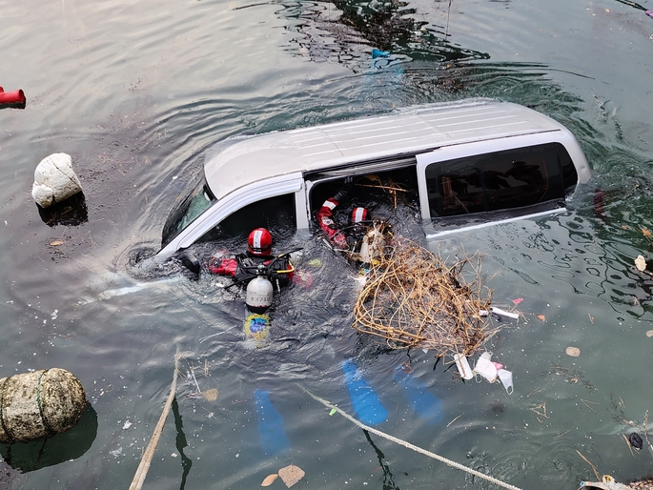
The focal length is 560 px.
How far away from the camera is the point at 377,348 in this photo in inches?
254

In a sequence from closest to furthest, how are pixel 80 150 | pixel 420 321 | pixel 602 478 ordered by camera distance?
pixel 602 478, pixel 420 321, pixel 80 150

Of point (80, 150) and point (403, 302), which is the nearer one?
point (403, 302)

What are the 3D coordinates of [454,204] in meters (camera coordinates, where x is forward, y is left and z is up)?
(6.96, -1.60, 0.51)

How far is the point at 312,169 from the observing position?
21.0ft

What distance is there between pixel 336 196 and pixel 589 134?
5140 mm

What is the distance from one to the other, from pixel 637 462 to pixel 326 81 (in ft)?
28.2

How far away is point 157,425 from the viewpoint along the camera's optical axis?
206 inches

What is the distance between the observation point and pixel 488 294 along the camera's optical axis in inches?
268

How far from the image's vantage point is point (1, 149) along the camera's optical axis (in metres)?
10.2

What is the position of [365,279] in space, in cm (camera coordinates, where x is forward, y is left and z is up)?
(659, -46, -41)

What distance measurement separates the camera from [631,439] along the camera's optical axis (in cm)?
555

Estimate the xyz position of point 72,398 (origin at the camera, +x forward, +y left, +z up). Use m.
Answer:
(5.81, 2.62, -1.59)

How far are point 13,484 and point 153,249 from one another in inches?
125

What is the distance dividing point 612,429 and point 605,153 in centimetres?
502

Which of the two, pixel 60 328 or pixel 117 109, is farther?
pixel 117 109

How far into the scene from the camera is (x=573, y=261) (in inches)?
288

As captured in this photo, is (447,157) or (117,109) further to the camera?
(117,109)

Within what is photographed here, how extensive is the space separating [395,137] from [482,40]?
691 cm

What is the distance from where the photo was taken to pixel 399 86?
428 inches

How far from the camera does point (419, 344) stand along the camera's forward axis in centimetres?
634

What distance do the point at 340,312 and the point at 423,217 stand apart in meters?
1.59

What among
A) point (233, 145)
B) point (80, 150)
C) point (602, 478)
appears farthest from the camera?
point (80, 150)
